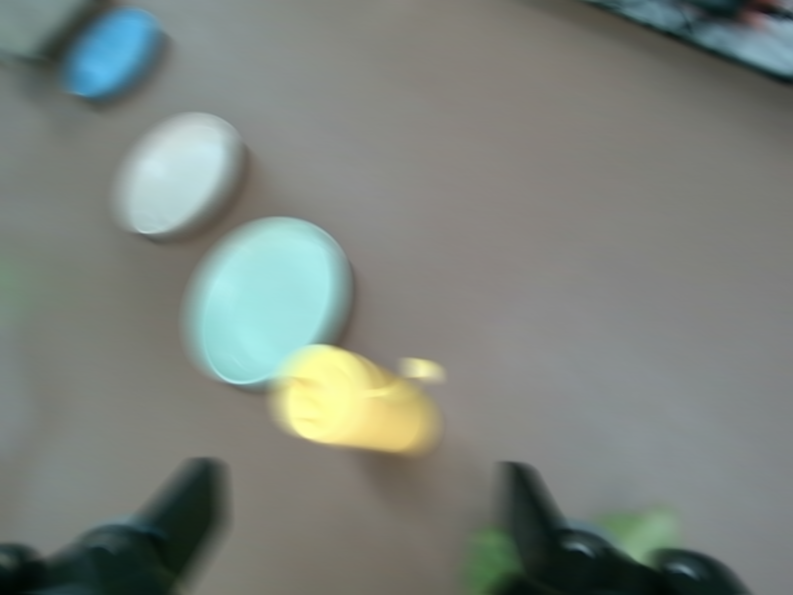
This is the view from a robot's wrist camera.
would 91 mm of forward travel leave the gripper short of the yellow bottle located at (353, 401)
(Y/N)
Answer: Y
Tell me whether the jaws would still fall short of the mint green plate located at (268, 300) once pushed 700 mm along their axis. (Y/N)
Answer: N
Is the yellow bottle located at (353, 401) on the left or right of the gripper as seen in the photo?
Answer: left
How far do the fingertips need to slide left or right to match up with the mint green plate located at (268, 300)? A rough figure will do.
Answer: 137 mm left
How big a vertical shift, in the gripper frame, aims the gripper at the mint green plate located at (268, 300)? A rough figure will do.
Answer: 13 mm up
